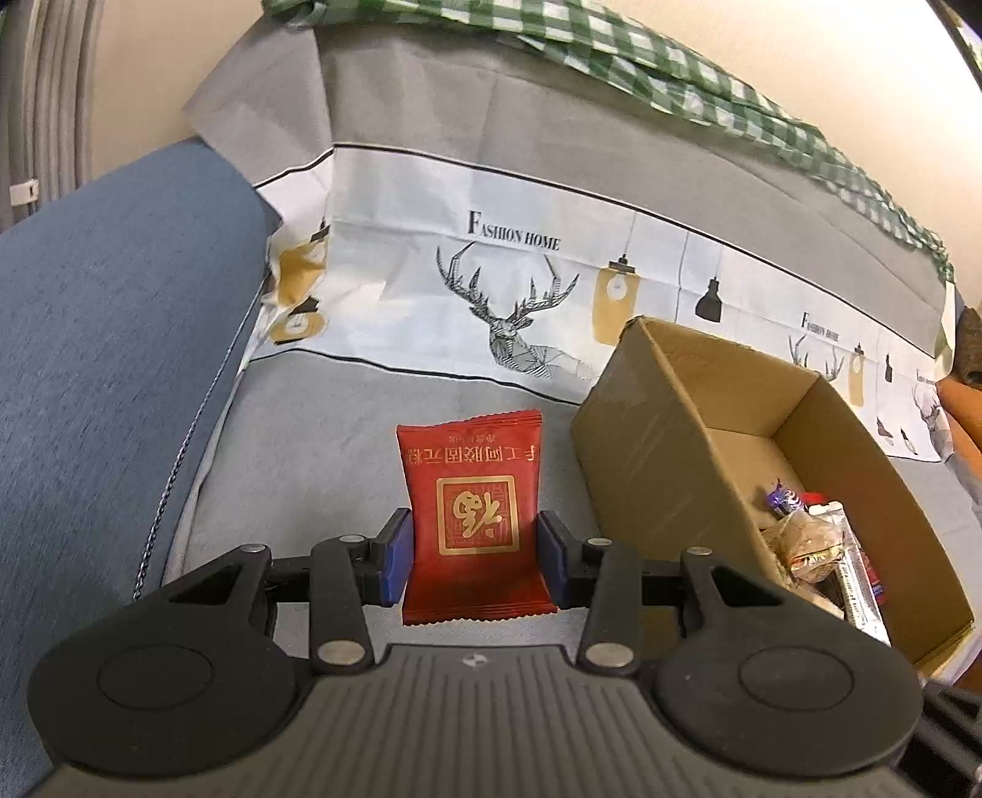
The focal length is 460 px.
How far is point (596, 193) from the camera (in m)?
0.529
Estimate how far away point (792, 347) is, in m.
0.671
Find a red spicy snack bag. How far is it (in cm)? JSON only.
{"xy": [472, 475], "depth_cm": 15.1}
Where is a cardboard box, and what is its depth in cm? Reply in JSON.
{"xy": [690, 425], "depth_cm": 26.4}
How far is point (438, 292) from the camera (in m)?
0.537
